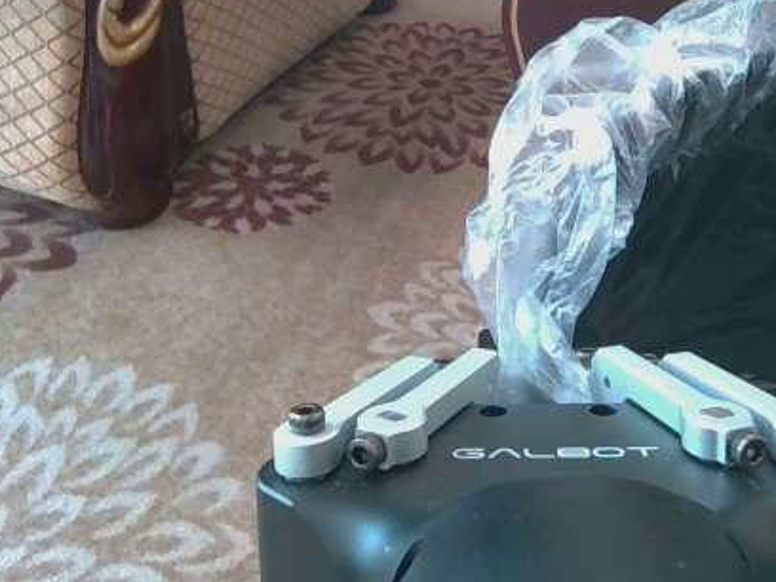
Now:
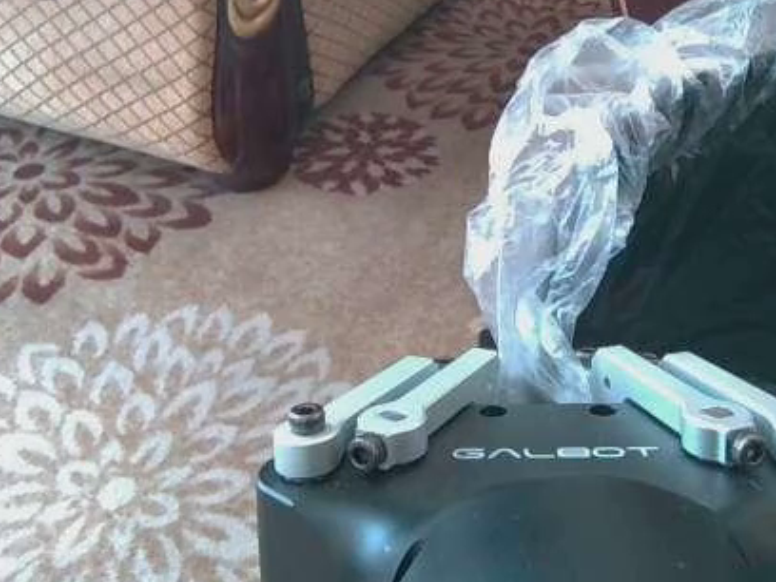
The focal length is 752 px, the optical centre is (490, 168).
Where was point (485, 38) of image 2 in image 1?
[388, 69]
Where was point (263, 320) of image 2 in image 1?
[126, 373]
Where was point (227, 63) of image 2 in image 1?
[96, 92]
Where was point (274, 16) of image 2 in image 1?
[151, 43]
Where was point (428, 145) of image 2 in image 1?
[322, 180]
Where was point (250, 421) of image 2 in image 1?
[101, 489]
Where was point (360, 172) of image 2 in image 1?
[246, 208]
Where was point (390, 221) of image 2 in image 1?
[275, 262]
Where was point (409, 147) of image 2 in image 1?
[301, 182]
